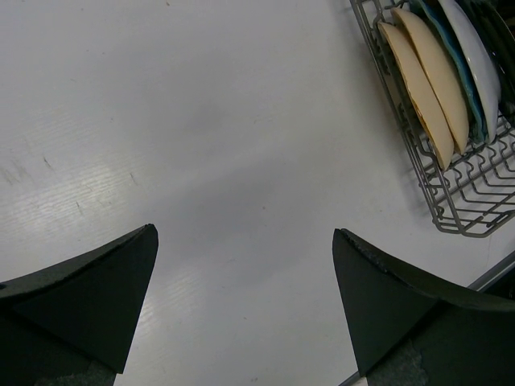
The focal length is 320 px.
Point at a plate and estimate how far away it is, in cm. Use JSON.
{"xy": [422, 96], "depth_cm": 30.9}
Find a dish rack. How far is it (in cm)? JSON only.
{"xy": [469, 197], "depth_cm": 51.8}
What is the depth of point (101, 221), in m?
0.346
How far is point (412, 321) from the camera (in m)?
0.073
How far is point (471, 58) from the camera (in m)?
0.312
